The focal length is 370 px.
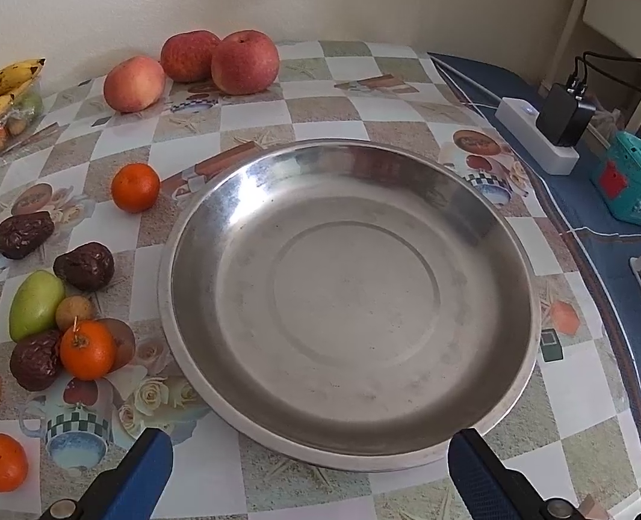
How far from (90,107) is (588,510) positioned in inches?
25.22

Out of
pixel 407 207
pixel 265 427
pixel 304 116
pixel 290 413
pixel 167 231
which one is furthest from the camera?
pixel 304 116

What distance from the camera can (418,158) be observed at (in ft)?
0.903

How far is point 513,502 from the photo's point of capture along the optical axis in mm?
62

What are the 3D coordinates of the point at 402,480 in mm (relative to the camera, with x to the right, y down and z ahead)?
(45, 114, 166)

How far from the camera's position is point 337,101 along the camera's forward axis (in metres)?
0.365

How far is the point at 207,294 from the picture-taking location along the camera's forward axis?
0.722 ft

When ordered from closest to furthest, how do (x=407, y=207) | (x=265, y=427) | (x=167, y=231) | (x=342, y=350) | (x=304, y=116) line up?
(x=265, y=427)
(x=342, y=350)
(x=167, y=231)
(x=407, y=207)
(x=304, y=116)

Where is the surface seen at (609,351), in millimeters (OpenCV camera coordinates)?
(229, 58, 220)

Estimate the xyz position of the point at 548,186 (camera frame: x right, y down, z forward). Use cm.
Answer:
(22.3, -8.3, 31.4)

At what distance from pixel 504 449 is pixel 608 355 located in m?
0.130

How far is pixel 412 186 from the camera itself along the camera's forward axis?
11.01 inches

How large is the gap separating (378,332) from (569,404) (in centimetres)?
14.4

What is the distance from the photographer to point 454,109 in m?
0.384

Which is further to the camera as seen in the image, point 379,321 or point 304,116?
point 304,116

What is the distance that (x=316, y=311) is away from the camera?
226mm

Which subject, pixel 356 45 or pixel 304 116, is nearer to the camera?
pixel 304 116

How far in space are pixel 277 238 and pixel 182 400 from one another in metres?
0.126

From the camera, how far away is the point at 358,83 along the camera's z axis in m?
0.418

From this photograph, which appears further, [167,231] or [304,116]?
[304,116]

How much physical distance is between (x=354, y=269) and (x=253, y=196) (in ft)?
0.293

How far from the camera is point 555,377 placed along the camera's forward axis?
20.7 centimetres

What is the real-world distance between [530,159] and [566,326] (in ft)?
0.716
